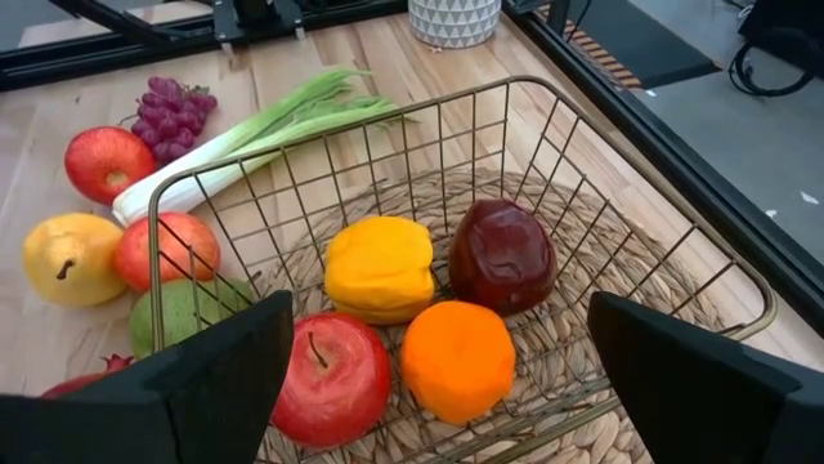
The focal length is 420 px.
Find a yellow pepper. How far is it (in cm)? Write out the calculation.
Position in the image: (379, 282)
Edges: (379, 217), (379, 324)
Apparent size = 324 - 217 = 107 px
Actual size ≈ 7.7 cm
Distance = focal length · actual size / apparent size = 420 · 7.7 / 107 = 30.2 cm
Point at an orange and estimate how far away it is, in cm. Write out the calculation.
Position in the image: (458, 349)
Edges: (425, 311), (492, 406)
Apparent size = √((492 - 425)² + (406 - 311)²) = 116 px
Actual size ≈ 6.9 cm
Distance = focal length · actual size / apparent size = 420 · 6.9 / 116 = 25.0 cm
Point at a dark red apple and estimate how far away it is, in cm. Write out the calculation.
Position in the image: (502, 250)
Edges: (455, 238), (556, 277)
Apparent size = √((556 - 455)² + (277 - 238)²) = 108 px
Actual size ≈ 7.6 cm
Distance = focal length · actual size / apparent size = 420 · 7.6 / 108 = 29.6 cm
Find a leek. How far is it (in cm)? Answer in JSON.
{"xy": [307, 114], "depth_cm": 45.7}
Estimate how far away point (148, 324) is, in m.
0.275
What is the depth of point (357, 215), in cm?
40.1
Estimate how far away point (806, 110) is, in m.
1.667
